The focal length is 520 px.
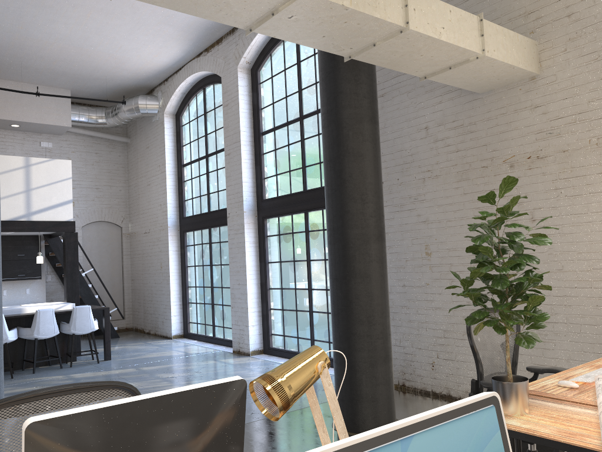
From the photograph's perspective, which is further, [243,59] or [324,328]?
[243,59]

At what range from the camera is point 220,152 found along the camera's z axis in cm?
975

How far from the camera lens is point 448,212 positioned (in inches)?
210

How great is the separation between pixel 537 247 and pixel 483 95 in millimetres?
1544

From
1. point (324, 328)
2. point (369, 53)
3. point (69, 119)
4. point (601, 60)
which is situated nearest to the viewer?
point (369, 53)

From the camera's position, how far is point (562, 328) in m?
4.43

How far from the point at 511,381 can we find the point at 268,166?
6.51 m

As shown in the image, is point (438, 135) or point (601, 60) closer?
point (601, 60)

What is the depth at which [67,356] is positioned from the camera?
851 cm

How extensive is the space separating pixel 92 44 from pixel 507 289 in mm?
8839

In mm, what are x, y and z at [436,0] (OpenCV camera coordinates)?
(966, -1661, 3717)

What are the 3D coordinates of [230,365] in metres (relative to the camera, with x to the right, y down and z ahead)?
(-1.04, 1.94, 7.70)

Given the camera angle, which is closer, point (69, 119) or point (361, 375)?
point (361, 375)

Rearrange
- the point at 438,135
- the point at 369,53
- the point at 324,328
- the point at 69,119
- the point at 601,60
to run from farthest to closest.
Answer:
the point at 69,119 → the point at 324,328 → the point at 438,135 → the point at 601,60 → the point at 369,53

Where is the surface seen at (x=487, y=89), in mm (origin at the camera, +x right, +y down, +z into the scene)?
(1753, -1359, 4896)

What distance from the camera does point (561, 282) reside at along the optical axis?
4429mm

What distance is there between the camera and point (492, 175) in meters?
4.94

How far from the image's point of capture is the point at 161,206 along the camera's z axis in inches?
438

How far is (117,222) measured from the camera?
41.1 feet

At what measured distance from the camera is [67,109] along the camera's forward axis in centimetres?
1123

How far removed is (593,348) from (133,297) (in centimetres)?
1051

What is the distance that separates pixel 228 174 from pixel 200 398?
7871 millimetres

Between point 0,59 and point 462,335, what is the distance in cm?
930
